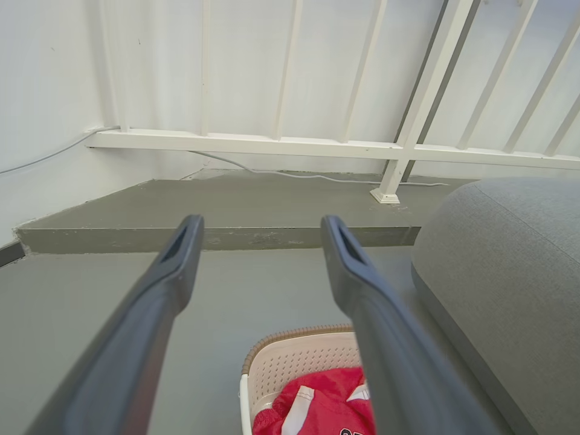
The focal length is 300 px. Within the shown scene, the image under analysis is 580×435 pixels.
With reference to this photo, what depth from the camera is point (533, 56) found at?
887 millimetres

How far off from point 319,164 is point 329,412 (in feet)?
2.58

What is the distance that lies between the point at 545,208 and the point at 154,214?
783 millimetres

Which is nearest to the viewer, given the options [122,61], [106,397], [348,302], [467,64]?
[106,397]

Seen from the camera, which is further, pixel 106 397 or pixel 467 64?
pixel 467 64

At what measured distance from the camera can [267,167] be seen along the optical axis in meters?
1.02

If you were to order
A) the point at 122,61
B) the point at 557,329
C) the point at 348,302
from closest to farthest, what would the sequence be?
the point at 348,302
the point at 557,329
the point at 122,61

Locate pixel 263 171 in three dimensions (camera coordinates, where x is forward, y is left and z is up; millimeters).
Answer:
(1013, 94, 158)

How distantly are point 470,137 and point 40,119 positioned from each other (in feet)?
3.66

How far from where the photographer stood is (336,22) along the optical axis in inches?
32.88

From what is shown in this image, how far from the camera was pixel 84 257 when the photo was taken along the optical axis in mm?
649

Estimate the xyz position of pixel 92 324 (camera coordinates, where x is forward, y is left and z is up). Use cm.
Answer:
(52.7, 37.9, -20.8)

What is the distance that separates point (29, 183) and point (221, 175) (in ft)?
1.71

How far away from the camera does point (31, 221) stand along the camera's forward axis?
1.966 feet

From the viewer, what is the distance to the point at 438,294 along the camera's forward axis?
62.5cm

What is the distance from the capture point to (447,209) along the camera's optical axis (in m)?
0.62

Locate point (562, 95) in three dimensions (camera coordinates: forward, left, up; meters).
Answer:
(0.972, -0.843, 0.378)

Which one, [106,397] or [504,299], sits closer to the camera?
[106,397]

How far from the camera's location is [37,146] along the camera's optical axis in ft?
1.78

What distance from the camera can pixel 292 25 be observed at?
626mm

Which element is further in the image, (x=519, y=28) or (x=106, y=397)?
(x=519, y=28)

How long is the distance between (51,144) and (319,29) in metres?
0.76

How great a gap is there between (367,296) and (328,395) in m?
0.46
